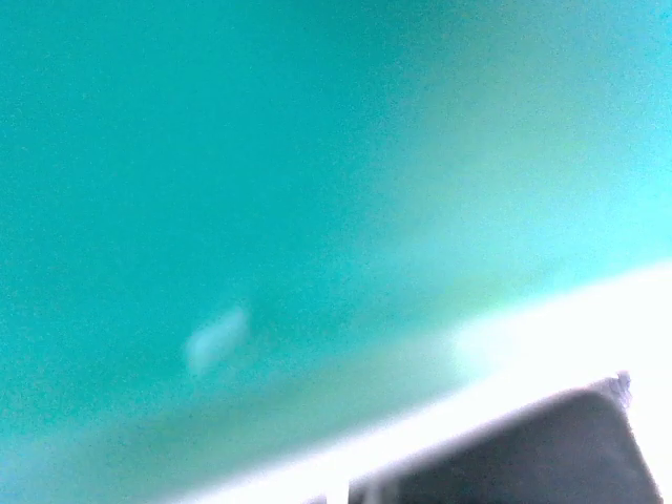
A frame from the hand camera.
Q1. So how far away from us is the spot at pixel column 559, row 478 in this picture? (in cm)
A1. approx. 2.9 cm

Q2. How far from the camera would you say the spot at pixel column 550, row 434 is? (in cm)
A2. approx. 3.1 cm

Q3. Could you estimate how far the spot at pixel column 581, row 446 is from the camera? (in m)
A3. approx. 0.030 m

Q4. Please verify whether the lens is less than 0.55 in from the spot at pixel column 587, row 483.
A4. no

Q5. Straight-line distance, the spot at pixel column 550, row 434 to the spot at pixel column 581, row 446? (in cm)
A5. approx. 0.2 cm

